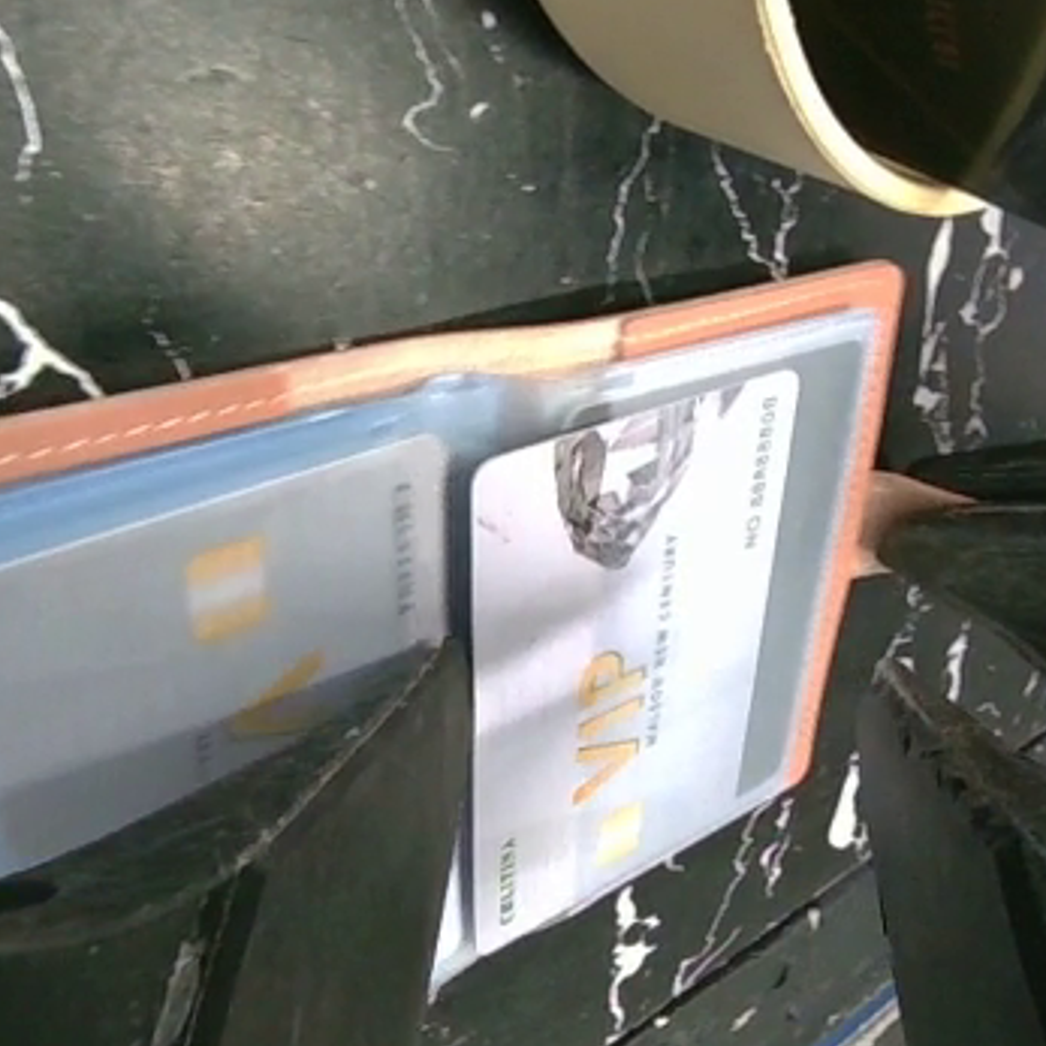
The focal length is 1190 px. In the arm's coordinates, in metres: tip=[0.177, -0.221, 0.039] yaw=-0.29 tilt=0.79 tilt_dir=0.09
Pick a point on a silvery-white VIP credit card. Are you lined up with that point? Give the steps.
Silvery-white VIP credit card: pixel (628, 532)
Where the gripper would land if lowered vertically: (575, 616)
Gap right in the image: about 0.009 m
Gap up in the image: about 0.010 m
Image right, in the arm's axes = (cos(yaw), sin(yaw)) = (cos(-0.29), sin(-0.29)) = (0.958, -0.286)
Image up, in the arm's axes = (-sin(yaw), cos(yaw)) = (0.286, 0.958)
Move = gap right * image right + gap up * image up = 0.009 * (0.958, -0.286) + 0.010 * (0.286, 0.958) = (0.011, 0.007) m
Goal = tip + move = (0.177, -0.221) + (0.011, 0.007) = (0.188, -0.214) m
Length of the move = sqrt(0.011^2 + 0.007^2) = 0.013 m
Lined up (within 0.02 m)? 0.013 < 0.02, so yes
